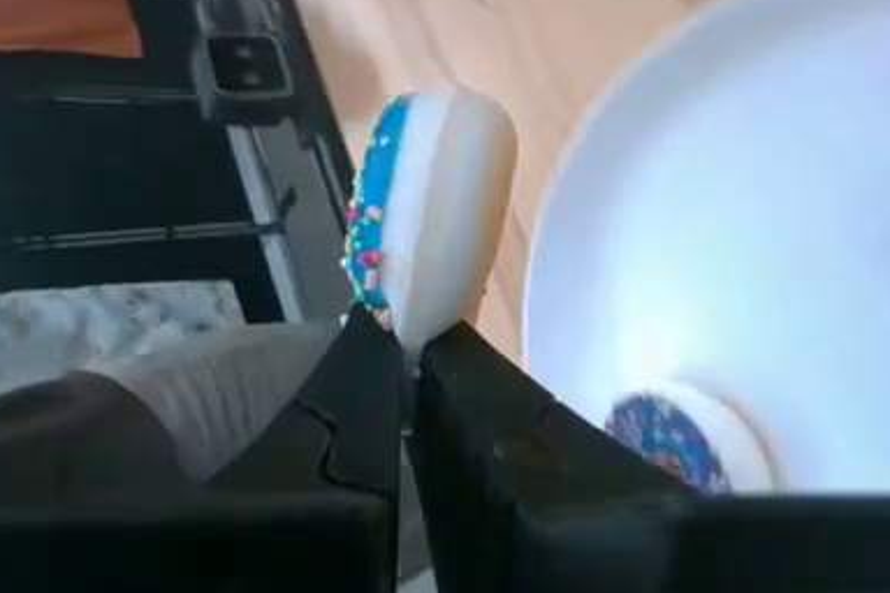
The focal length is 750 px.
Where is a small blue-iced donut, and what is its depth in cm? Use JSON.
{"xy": [429, 228], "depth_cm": 9.3}
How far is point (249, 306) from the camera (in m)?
2.10
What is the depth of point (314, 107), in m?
0.41
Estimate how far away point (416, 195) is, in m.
0.09
